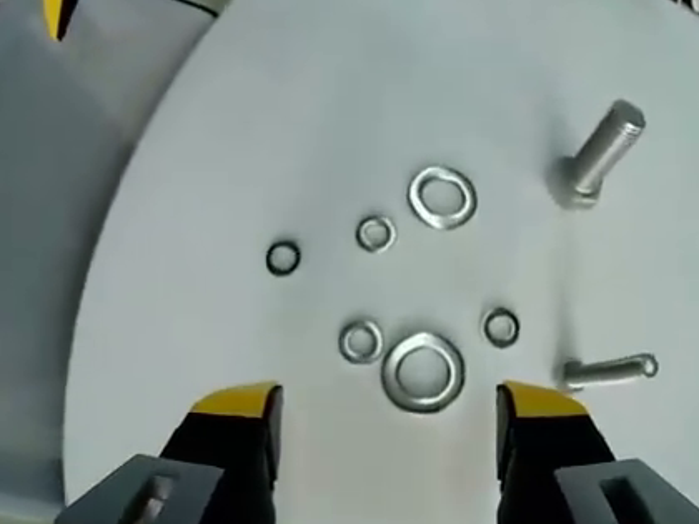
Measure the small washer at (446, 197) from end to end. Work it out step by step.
Actual size ≈ 3.5 cm
Edges: (408, 197), (475, 197)
Size in pixels = 475 - 408 = 67 px
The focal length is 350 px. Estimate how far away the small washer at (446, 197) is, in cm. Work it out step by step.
Depth = focal length × actual size / size in pixels = 350 × 3.5 / 67 = 18.3 cm
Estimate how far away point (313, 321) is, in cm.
15.1
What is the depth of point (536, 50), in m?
0.232
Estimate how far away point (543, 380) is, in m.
0.137
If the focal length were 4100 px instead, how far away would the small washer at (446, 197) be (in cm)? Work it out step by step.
Depth = focal length × actual size / size in pixels = 4100 × 3.5 / 67 = 214.2 cm
